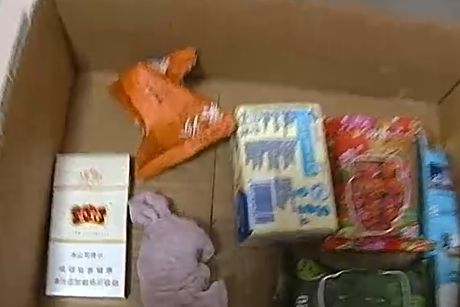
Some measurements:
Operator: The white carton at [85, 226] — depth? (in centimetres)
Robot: 35.5
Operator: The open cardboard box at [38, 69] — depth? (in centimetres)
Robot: 32.4
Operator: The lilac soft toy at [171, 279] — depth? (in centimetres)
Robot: 31.1
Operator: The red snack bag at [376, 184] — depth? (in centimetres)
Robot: 34.5
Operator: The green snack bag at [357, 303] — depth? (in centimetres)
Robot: 30.2
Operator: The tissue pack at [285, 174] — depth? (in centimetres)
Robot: 33.4
